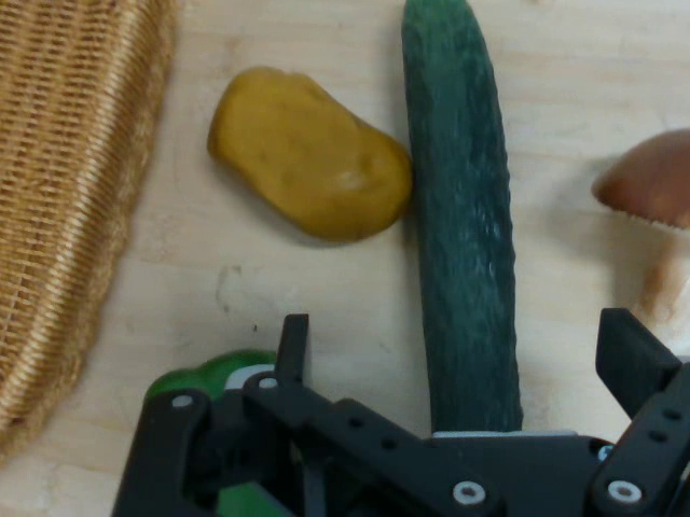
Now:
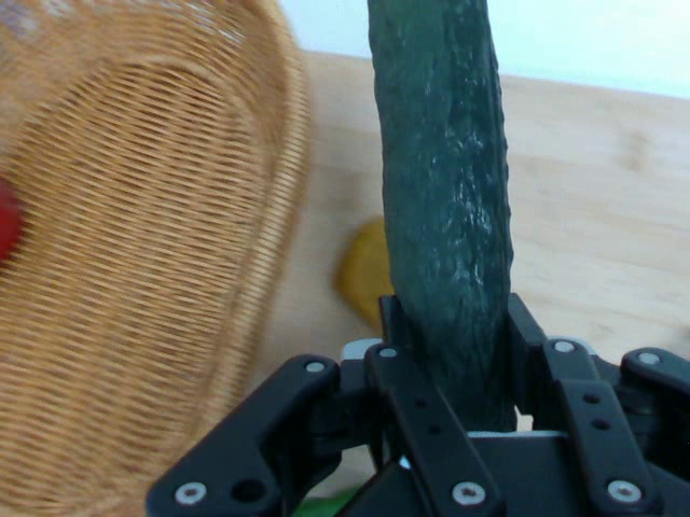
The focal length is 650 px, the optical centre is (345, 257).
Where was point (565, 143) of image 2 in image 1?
out of view
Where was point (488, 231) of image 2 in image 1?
moved
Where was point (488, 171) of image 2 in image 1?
moved
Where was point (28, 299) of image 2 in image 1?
out of view
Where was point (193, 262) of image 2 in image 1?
[57, 148]
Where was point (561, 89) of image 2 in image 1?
out of view
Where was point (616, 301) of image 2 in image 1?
[517, 141]
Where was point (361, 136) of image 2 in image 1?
out of view
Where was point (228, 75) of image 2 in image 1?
out of view
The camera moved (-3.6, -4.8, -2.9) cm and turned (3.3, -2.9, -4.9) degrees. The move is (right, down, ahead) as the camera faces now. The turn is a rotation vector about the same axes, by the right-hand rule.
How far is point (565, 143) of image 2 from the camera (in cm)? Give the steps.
In image 1: out of view, so can't triangulate
Depth by eye ~ 33.9 cm
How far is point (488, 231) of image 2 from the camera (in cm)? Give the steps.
In image 1: it moved, so can't triangulate
Depth by eye ~ 16.9 cm
